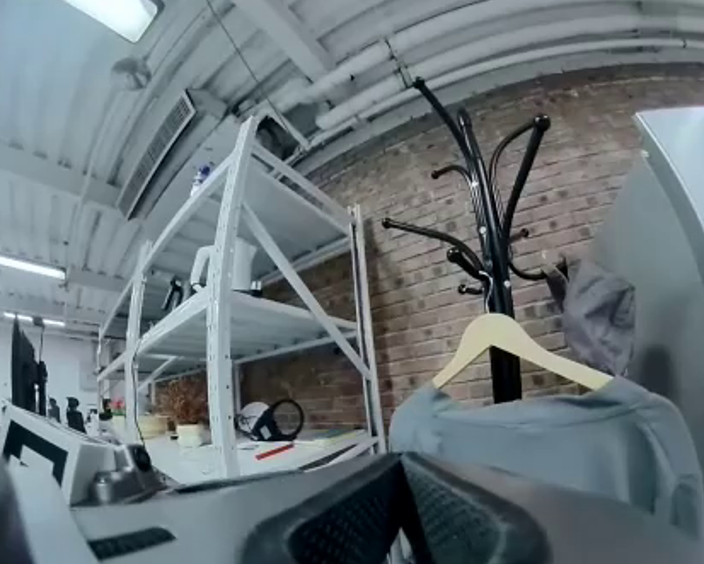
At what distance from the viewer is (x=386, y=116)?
1.47 metres

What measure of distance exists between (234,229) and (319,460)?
66.2 cm

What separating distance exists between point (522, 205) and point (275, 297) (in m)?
1.38

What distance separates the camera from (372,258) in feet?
4.00

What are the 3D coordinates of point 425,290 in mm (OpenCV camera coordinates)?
(295, 30, 1014)

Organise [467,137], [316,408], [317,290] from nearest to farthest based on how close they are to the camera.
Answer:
[467,137]
[316,408]
[317,290]

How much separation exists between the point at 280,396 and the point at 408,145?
1.51m

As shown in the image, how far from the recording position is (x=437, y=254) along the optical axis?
1.03 m

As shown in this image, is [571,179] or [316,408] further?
[316,408]

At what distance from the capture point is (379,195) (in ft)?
4.31

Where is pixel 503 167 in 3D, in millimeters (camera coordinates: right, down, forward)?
(617, -511, 957)

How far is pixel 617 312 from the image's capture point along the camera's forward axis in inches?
9.71

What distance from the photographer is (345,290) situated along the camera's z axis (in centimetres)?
125.6

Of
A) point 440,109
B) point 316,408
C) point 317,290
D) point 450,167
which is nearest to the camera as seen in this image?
point 440,109

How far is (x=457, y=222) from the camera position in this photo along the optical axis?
1016mm

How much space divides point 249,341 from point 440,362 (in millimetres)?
817

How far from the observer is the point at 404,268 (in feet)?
3.61

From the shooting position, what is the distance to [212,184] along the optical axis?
824 mm

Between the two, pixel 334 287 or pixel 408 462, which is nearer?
pixel 408 462

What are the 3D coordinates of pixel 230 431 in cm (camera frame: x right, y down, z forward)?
(-25.9, 29.4, 45.9)

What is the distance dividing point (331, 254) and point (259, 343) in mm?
553

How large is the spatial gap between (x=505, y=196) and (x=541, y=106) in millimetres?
566

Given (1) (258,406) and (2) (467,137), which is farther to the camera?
(1) (258,406)
